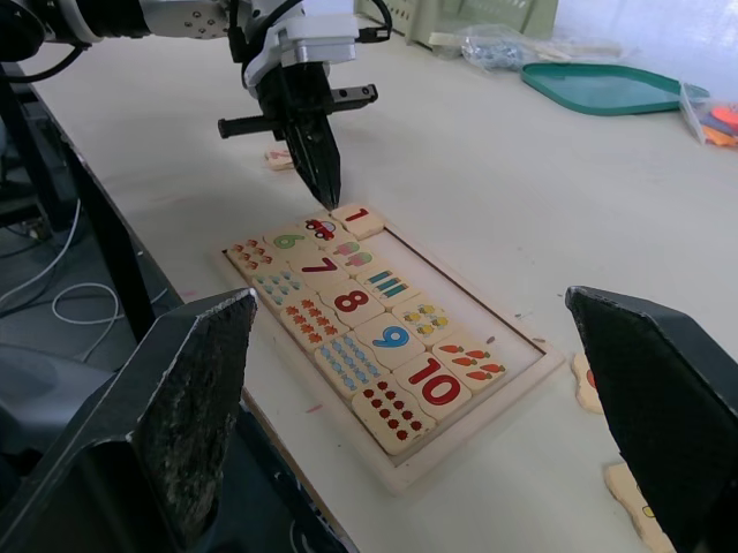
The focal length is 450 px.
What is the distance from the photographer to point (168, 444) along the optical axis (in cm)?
6.1

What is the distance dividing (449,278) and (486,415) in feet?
0.336

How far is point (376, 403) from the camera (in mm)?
218

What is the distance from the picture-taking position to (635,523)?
18.5 centimetres

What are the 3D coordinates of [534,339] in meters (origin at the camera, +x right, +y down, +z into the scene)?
(0.096, 0.036, 0.261)

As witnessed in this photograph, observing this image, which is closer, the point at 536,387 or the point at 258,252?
the point at 536,387

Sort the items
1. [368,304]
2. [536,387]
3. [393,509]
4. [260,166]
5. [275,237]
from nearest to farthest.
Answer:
[393,509], [536,387], [368,304], [275,237], [260,166]

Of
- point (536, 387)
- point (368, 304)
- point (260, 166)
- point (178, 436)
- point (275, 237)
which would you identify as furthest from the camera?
point (260, 166)

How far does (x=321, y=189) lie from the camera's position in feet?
1.097

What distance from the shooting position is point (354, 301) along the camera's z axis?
270 mm

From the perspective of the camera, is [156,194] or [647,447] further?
[156,194]

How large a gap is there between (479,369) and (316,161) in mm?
188

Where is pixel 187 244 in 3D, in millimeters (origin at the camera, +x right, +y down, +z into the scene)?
(-123, -22, 307)

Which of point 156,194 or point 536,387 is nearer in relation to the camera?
point 536,387

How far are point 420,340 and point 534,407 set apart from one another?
0.067 meters

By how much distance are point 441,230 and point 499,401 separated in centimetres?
14.9

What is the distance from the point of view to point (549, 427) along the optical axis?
0.715 feet

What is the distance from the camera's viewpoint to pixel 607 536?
182mm

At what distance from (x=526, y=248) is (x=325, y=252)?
14.8 centimetres

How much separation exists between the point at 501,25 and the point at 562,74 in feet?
0.777

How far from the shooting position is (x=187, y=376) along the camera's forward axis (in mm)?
68

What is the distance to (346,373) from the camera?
23.0 centimetres

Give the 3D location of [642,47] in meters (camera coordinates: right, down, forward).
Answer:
(0.465, -0.388, 0.752)
